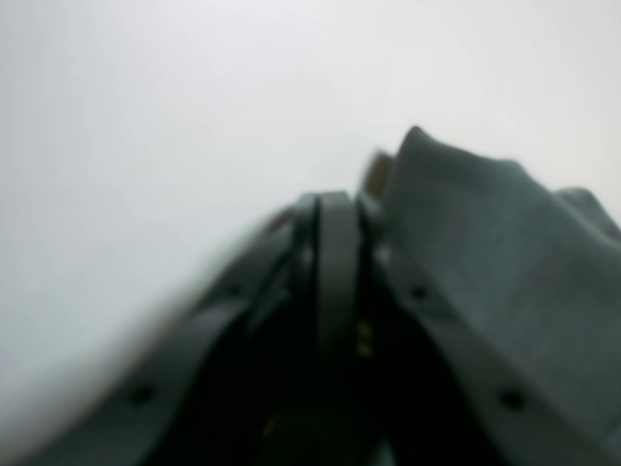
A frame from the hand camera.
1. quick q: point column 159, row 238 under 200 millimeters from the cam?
yes
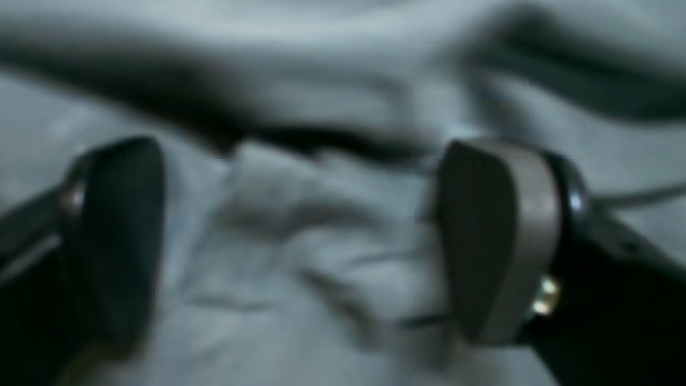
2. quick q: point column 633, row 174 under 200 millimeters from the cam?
yes
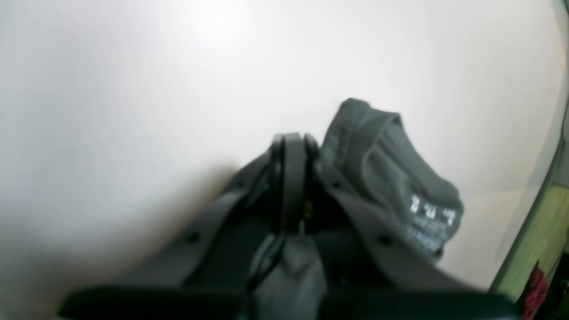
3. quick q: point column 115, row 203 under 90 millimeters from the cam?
no
